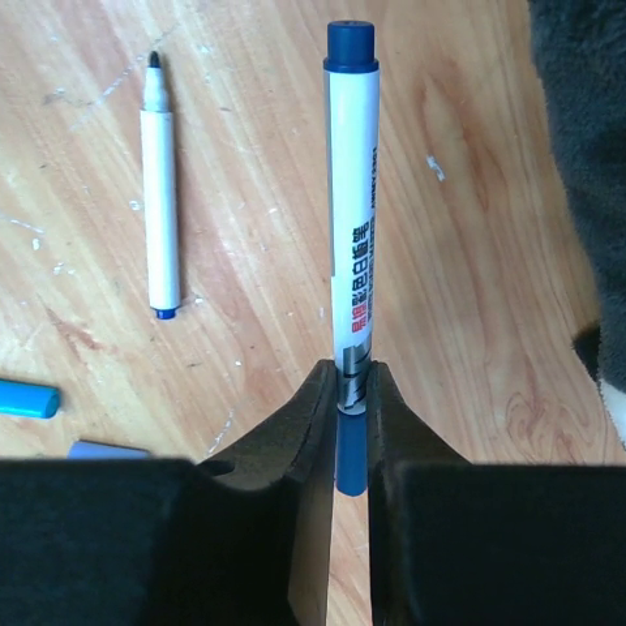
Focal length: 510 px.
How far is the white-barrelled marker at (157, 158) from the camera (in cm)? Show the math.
True span ≈ 8.6 cm
Edge pixels: (153, 52), (165, 318)
Apparent span = √((165 − 153)² + (318 − 52)²) = 266 px
Distance from the camera = focal length × true span ÷ apparent span = 510 × 8.6 ÷ 266 = 16.5 cm
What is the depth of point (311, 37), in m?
0.152
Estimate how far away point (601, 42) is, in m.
0.087
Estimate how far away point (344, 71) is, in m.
0.091
